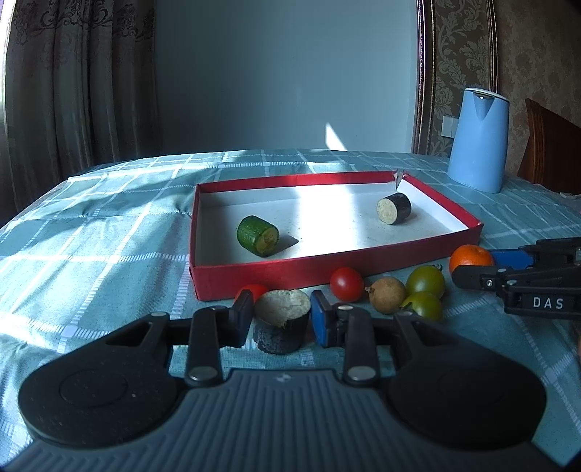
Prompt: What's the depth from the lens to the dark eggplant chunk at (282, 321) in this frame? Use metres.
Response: Approximately 0.138 metres.

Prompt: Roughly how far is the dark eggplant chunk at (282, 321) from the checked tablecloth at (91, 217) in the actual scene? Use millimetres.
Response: Approximately 337 millimetres.

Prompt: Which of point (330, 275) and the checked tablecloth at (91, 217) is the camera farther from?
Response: The farther one is the checked tablecloth at (91, 217).

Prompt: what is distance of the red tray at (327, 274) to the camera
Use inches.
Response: Around 8.4 inches.

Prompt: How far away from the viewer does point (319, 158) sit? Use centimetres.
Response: About 60.7 centimetres.

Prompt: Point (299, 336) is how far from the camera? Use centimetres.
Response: 14.9 centimetres from the camera.

